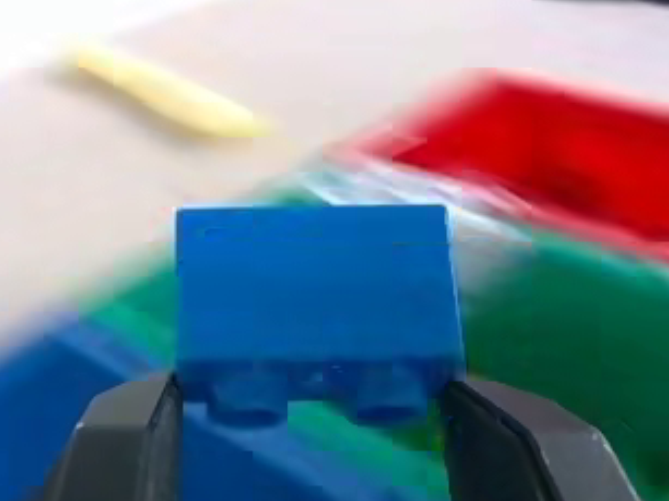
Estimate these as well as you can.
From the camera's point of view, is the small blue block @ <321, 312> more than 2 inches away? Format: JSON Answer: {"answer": true}
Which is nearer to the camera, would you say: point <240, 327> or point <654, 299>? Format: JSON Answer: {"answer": "point <240, 327>"}
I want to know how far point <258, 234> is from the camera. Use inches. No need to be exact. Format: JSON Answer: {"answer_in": 4}
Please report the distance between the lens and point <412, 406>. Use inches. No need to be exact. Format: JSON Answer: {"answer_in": 4}
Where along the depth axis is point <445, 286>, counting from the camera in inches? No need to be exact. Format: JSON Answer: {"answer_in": 4}
